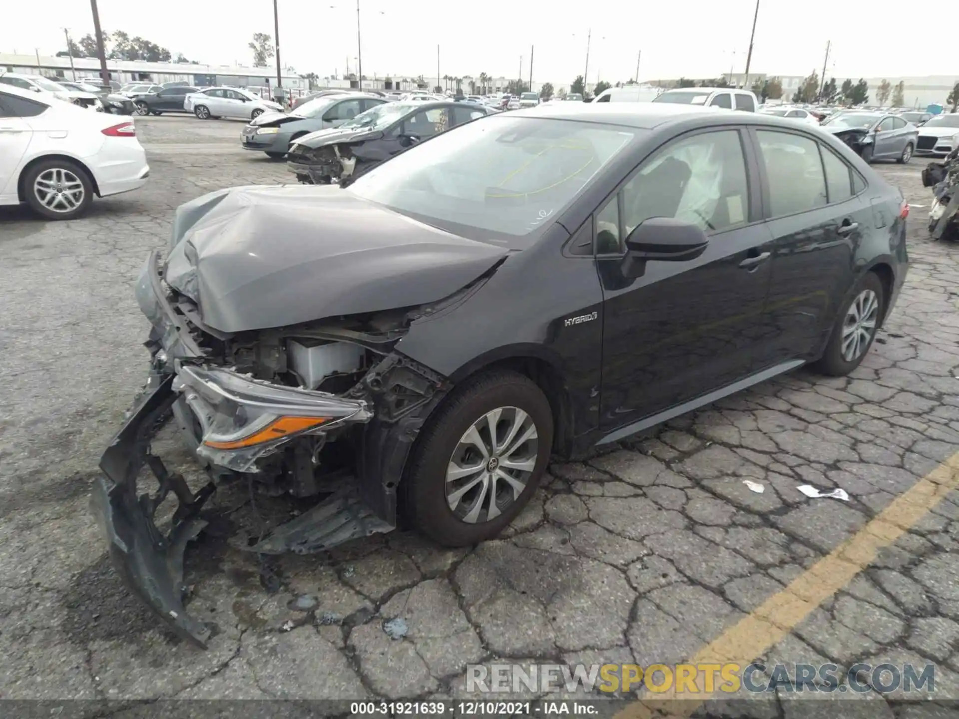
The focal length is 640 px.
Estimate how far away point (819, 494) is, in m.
3.164
